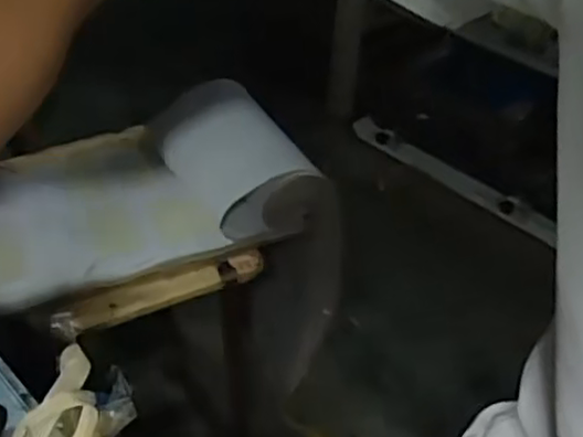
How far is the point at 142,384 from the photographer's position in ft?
4.463

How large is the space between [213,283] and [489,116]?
132.3cm

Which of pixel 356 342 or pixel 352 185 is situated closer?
pixel 356 342

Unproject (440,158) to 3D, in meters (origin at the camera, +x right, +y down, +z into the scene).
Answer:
(0.403, -0.164, 2.028)

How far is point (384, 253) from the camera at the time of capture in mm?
1817

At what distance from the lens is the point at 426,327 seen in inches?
65.94

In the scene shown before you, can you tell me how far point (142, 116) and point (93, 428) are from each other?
7.131ft

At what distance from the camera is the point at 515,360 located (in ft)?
5.263

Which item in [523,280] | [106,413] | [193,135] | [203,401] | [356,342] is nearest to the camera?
[106,413]

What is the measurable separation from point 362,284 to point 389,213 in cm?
25.3

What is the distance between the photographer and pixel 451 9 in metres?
0.319

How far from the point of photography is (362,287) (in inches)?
68.27

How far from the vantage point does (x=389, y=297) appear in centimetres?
172.8

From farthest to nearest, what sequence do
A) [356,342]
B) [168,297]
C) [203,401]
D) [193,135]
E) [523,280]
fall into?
[523,280] > [356,342] > [203,401] > [193,135] > [168,297]

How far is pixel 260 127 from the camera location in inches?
37.34

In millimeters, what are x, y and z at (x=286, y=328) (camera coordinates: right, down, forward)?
(-9, 203, 1362)

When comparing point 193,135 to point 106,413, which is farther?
point 193,135

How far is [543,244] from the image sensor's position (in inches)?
74.14

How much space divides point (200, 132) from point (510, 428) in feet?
2.006

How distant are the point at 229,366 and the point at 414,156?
3.067 ft

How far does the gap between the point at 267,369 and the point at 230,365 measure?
0.072 metres

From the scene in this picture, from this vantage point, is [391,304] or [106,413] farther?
[391,304]

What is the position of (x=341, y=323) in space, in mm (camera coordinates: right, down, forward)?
(112, 237, 1664)
